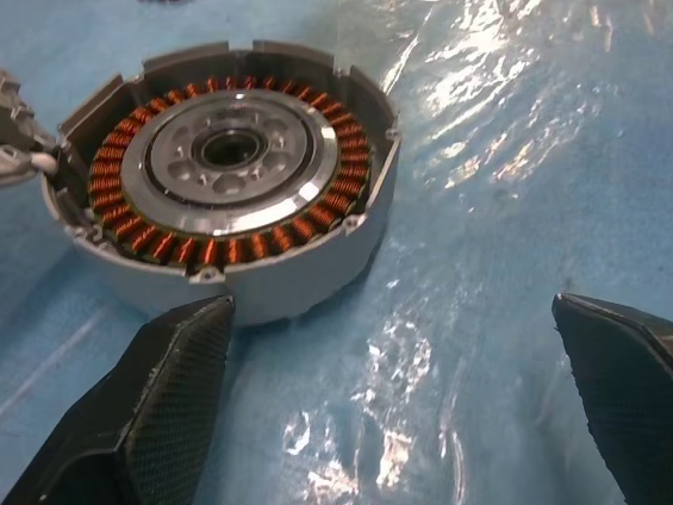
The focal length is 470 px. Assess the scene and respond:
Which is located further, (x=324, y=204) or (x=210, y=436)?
(x=324, y=204)

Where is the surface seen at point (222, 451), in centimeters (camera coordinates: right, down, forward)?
(-2.7, 4.7, 10.8)

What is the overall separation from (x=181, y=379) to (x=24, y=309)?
0.088 m

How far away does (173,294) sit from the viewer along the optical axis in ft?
0.345

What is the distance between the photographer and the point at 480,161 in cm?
16.8

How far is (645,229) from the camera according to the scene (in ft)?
0.480

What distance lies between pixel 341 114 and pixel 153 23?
0.146 metres

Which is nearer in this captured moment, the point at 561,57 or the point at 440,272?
the point at 440,272

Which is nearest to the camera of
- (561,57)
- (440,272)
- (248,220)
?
(248,220)

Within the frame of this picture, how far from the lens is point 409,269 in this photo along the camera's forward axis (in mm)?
139

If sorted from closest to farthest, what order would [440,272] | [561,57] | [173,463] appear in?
[173,463]
[440,272]
[561,57]

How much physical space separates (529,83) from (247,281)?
0.159 metres

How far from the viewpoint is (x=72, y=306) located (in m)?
0.132

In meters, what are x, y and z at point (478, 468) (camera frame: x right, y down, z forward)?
(0.033, 0.050, 0.105)

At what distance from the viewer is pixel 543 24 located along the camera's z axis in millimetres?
229

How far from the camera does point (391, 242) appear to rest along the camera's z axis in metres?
0.146

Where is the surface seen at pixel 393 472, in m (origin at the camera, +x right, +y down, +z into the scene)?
(0.013, 0.050, 0.105)

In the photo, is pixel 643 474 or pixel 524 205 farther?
pixel 524 205

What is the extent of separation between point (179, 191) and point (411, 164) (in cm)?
8.4

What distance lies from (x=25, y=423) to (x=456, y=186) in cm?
14.3

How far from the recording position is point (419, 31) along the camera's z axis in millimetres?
226

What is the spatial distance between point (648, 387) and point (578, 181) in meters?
0.110

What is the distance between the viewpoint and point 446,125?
181 mm
